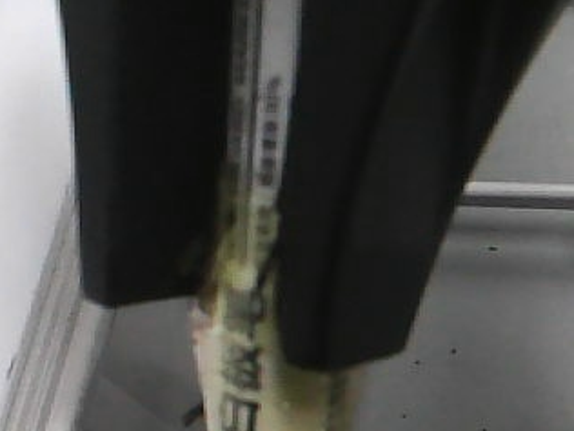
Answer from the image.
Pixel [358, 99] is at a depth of 8 centimetres.
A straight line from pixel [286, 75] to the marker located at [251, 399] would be 3 centimetres long.
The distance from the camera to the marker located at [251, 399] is 9 centimetres.
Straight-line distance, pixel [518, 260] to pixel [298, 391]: 93 centimetres.
